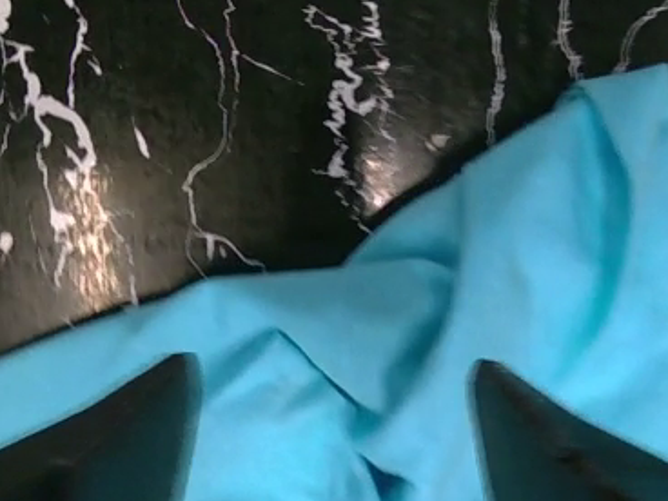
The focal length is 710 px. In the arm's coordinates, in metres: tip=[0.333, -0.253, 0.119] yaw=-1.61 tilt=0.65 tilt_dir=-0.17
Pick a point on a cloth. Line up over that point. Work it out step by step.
Cloth: at (601, 260)
Spot straight below the gripper: (306, 281)
Offset right in the picture ≈ 0.101 m
Offset up in the picture ≈ 0.009 m
Picture right, in the arm's axes = (cos(yaw), sin(yaw)) = (cos(-1.61), sin(-1.61)) = (-0.039, -0.999)
Picture up, in the arm's axes = (-sin(yaw), cos(yaw)) = (0.999, -0.039)
Move = offset right * picture right + offset up * picture up = 0.101 * (-0.039, -0.999) + 0.009 * (0.999, -0.039) = (0.005, -0.101) m
Target = tip + move = (0.333, -0.253) + (0.005, -0.101) = (0.338, -0.354) m
Distance to move = sqrt(0.005^2 + (-0.101)^2) = 0.101 m
Lined up before the move (within 0.02 m)? 0.101 >= 0.02, so no
